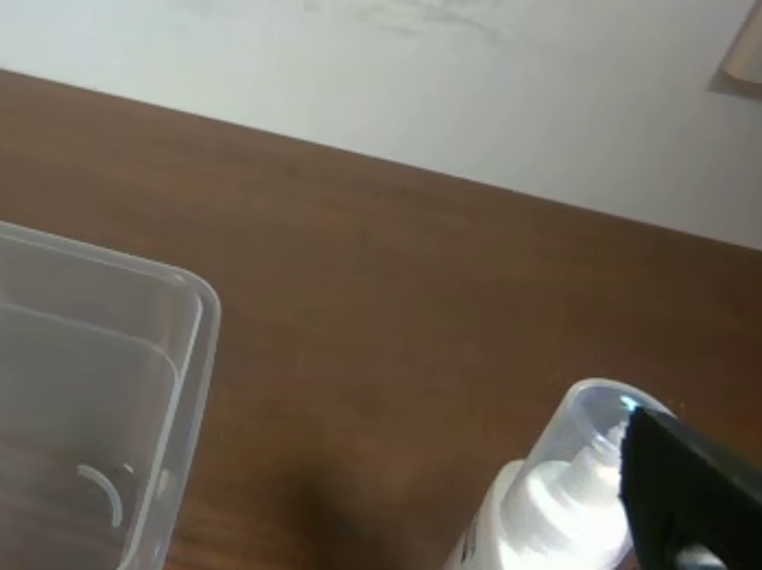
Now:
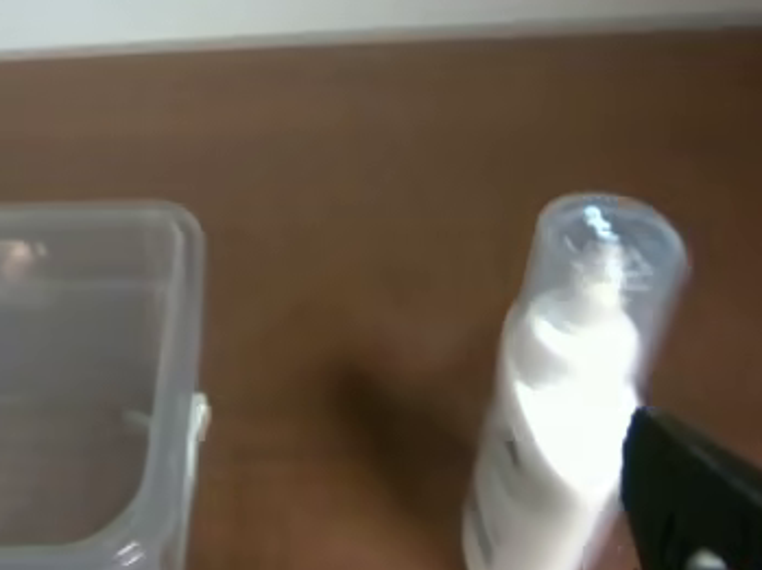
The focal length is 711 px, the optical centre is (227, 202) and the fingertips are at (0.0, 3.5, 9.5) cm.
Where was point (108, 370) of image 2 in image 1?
[73, 418]
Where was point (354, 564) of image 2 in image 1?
out of view
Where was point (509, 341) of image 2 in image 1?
[499, 499]
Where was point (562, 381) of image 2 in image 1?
[551, 553]
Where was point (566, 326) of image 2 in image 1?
[566, 500]
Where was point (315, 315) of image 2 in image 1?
[286, 416]
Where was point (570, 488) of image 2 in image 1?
out of view
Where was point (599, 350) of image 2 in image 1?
[592, 531]
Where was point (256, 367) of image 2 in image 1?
[219, 453]
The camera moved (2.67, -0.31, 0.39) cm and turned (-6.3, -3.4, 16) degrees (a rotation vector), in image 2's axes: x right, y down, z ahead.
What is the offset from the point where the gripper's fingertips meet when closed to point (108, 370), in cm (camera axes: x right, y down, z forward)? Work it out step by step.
In image 1: (73, 418)
Lens distortion: small
With the camera's turn undone = (73, 418) rotated by (6.3, 3.4, -16) degrees = (172, 361)
Parallax in x = 172 - 108 = 64 px
Pixels from centre = 172 - 227 = -55 px
Depth = (focal length · move right - pixels from centre · move ahead) / parallax = (711 · 2.67 - (-55) · 0.39) / 64 = (1898.37 - (-21.45)) / 64 = 1919.82 / 64 = 30.0 cm
Right of the camera = (x - centre x) · depth / focal length = (108 - 227) · 30.0 / 711 = -5.0 cm
Down from the camera = (y - centre y) · depth / focal length = (370 - 202) · 30.0 / 711 = 7.1 cm
From the fingertips = (right, down, depth) - fingertips = (-5.0, 7.1, 30.0) - (0.0, 3.5, 9.5) = (-5.0, 3.6, 20.5) cm
Between the fingers? no
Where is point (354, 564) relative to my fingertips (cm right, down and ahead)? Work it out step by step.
In image 1: out of view, so can't triangulate
Depth by eye ≈ 24.5 cm
Right of the camera = (x - centre x) · depth / focal length = (354 - 227) · 24.5 / 711 = 4.4 cm
Down from the camera = (y - centre y) · depth / focal length = (564 - 202) · 24.5 / 711 = 12.5 cm
From the fingertips = (right, down, depth) - fingertips = (4.4, 12.5, 24.5) - (0.0, 3.5, 9.5) = (4.4, 9.0, 15.0) cm
Between the fingers? no
